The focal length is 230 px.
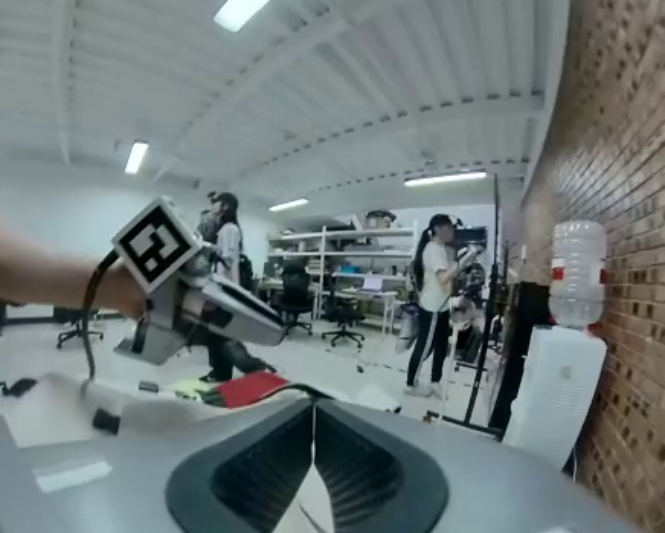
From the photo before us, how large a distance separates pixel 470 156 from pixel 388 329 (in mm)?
3205

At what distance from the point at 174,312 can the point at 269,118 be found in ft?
10.59

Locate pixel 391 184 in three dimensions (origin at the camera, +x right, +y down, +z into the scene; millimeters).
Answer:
(1160, -1628, 4395)

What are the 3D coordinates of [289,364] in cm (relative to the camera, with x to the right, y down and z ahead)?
(-48.3, 109.6, 239.9)

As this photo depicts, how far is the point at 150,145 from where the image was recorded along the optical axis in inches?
113.43

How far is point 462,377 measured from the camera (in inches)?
84.61

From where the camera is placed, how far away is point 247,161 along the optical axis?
381.0 centimetres

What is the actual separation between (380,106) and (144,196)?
4348 millimetres

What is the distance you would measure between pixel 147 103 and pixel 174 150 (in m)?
1.06

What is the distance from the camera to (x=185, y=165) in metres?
3.71

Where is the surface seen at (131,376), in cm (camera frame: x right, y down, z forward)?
(-188.2, 100.6, 155.5)

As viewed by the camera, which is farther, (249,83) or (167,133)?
(167,133)

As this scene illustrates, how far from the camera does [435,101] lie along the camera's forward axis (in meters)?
2.17

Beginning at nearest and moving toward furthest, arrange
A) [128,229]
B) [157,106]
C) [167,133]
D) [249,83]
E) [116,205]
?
[128,229] < [249,83] < [157,106] < [167,133] < [116,205]

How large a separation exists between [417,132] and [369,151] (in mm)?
1060

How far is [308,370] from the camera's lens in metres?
2.29

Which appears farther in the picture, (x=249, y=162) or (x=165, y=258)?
(x=249, y=162)

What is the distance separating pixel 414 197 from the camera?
4.51m

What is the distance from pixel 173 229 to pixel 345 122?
318.0 centimetres

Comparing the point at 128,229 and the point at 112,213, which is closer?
the point at 128,229

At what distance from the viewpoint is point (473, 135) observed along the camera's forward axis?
2.64m

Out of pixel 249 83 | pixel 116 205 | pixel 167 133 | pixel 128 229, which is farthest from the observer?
pixel 116 205

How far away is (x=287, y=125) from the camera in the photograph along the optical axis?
2.85 m
